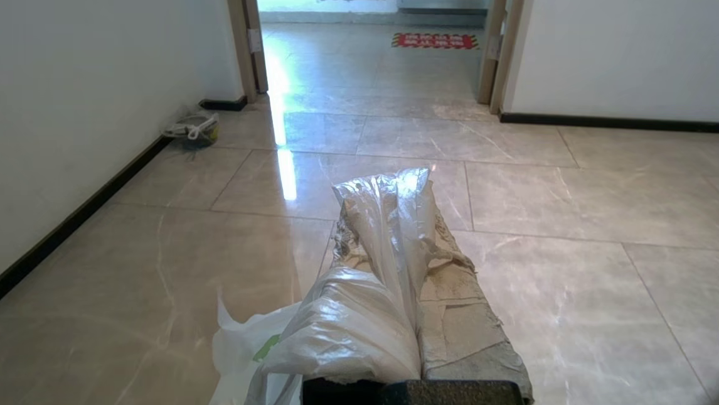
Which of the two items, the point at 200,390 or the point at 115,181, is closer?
the point at 200,390

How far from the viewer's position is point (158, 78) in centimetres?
157.8

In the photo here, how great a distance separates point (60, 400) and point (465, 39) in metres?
3.077

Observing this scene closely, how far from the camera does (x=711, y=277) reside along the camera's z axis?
1.041 meters

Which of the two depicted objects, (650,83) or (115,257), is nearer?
(115,257)

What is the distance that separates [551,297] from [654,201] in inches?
25.00

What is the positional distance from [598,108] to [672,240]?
769 millimetres

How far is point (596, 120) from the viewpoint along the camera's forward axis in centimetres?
175.7

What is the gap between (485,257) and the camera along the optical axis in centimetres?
110.3

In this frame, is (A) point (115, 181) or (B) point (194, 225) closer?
(B) point (194, 225)

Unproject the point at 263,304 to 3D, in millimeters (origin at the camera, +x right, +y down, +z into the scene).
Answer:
(-234, 247, 971)

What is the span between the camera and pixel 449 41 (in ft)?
9.843

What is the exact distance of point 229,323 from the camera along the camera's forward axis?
91.5cm

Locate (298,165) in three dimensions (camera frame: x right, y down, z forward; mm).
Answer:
(-227, -136, 1511)

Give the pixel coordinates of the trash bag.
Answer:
(354,324)

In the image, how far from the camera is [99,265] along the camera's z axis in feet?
3.564

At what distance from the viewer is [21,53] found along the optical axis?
1025 mm

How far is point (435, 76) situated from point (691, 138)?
123.4 cm
